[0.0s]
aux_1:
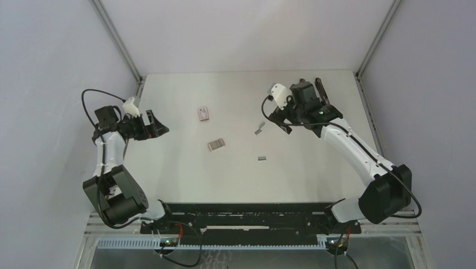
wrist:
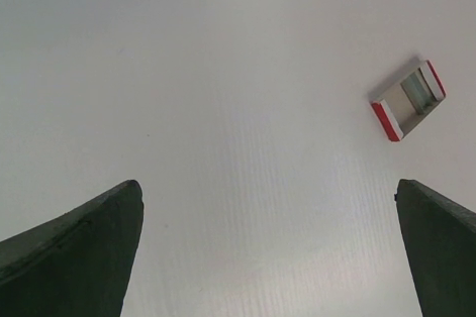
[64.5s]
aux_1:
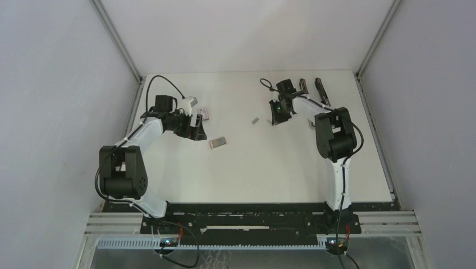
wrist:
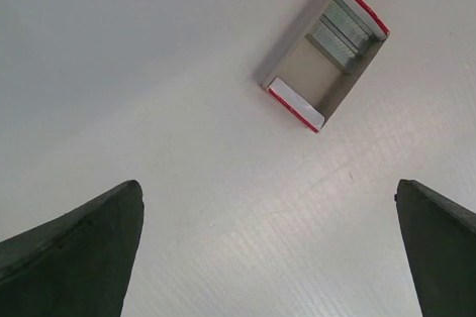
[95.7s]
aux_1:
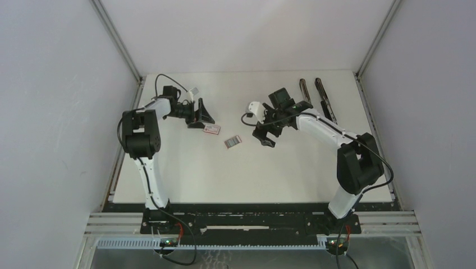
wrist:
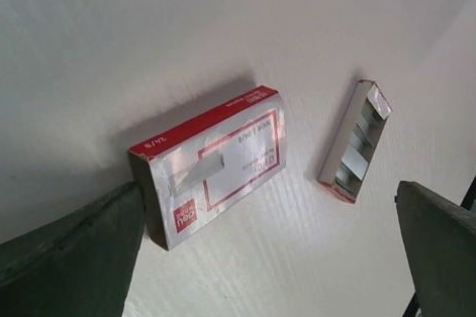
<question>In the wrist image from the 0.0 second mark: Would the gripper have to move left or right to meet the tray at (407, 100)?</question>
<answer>Right</answer>
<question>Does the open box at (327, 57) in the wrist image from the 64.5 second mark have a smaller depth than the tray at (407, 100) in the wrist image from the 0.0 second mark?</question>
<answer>Yes</answer>
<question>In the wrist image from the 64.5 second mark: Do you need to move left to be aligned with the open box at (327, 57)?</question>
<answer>No</answer>
